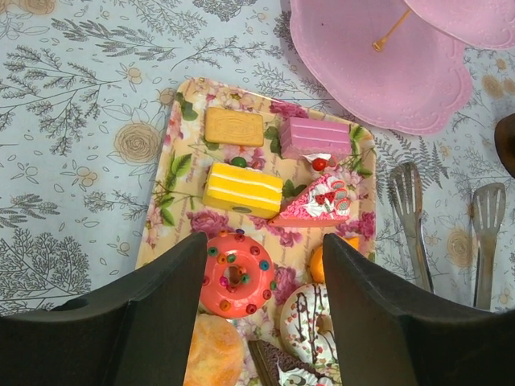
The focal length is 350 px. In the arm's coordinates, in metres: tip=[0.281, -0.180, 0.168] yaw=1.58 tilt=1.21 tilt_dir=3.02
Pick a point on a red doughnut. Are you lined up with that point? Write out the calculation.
Red doughnut: at (246, 267)
Going straight down, the gripper lands at: (204, 274)
Offset right in the picture ≈ 0.027 m
Offset up in the picture ≈ 0.003 m
Picture right, in the arm's axes = (cos(yaw), sin(yaw)) = (cos(1.58), sin(1.58)) = (-0.009, 1.000)
Picture up, in the arm's axes = (-sin(yaw), cos(yaw)) = (-1.000, -0.009)
Move = offset right × picture right + offset up × picture up = 0.027 × (-0.009, 1.000) + 0.003 × (-1.000, -0.009) = (-0.003, 0.027) m
Goal = tip + move = (0.281, -0.180) + (-0.003, 0.027) = (0.278, -0.153) m
Distance to move = √((-0.003)² + 0.027²) = 0.027 m
Lined up (within 0.02 m)? 0.027 ≥ 0.02, so no
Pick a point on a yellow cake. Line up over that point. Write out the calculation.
Yellow cake: at (244, 190)
Going straight down, the gripper lands at: (204, 274)
Offset right in the picture ≈ 0.025 m
Offset up in the picture ≈ 0.067 m
Picture right, in the arm's axes = (cos(yaw), sin(yaw)) = (cos(1.58), sin(1.58)) = (-0.009, 1.000)
Picture up, in the arm's axes = (-sin(yaw), cos(yaw)) = (-1.000, -0.009)
Move = offset right × picture right + offset up × picture up = 0.025 × (-0.009, 1.000) + 0.067 × (-1.000, -0.009) = (-0.067, 0.024) m
Goal = tip + move = (0.281, -0.180) + (-0.067, 0.024) = (0.214, -0.156) m
Distance to move = √((-0.067)² + 0.024²) = 0.071 m
Lined up already (within 0.02 m)? 0.071 ≥ 0.02, so no
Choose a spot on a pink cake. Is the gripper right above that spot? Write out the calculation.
Pink cake: at (310, 137)
Going straight down, the gripper lands at: (204, 274)
Offset right in the picture ≈ 0.088 m
Offset up in the picture ≈ 0.129 m
Picture right, in the arm's axes = (cos(yaw), sin(yaw)) = (cos(1.58), sin(1.58)) = (-0.009, 1.000)
Picture up, in the arm's axes = (-sin(yaw), cos(yaw)) = (-1.000, -0.009)
Move = offset right × picture right + offset up × picture up = 0.088 × (-0.009, 1.000) + 0.129 × (-1.000, -0.009) = (-0.130, 0.087) m
Goal = tip + move = (0.281, -0.180) + (-0.130, 0.087) = (0.151, -0.093) m
Distance to move = √((-0.130)² + 0.087²) = 0.156 m
Lined up (within 0.02 m)? 0.156 ≥ 0.02, so no
